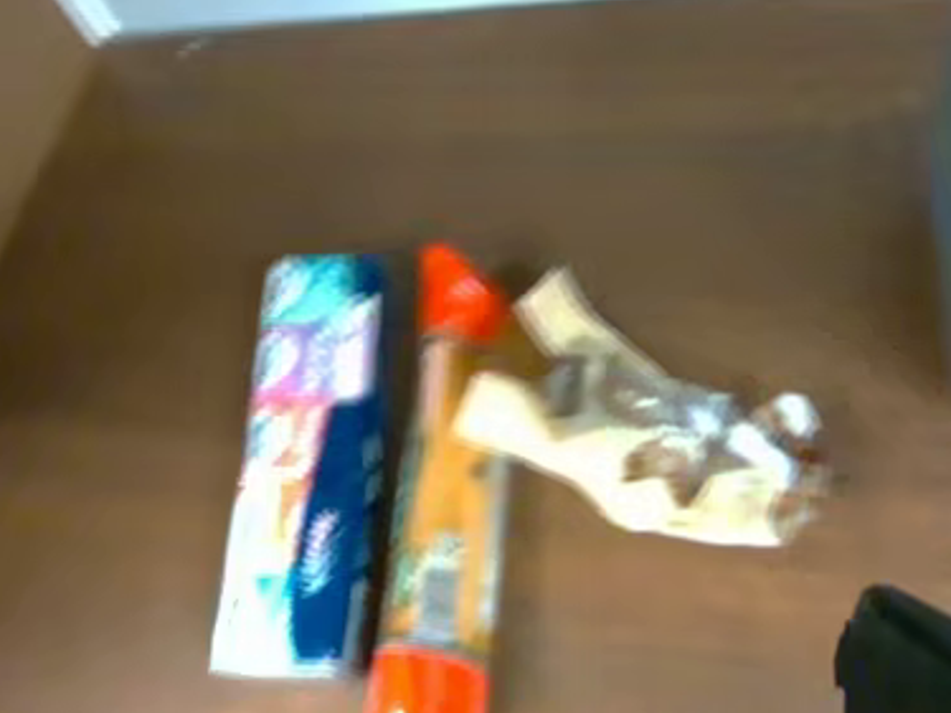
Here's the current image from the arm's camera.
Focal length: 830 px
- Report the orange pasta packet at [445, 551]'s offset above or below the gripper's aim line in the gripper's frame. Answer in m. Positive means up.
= -0.227
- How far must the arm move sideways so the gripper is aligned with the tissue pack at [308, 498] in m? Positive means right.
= -0.081
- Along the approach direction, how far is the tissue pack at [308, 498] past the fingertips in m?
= 0.325
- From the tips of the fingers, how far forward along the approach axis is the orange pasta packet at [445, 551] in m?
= 0.284
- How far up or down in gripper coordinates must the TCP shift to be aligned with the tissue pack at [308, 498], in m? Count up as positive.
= -0.222
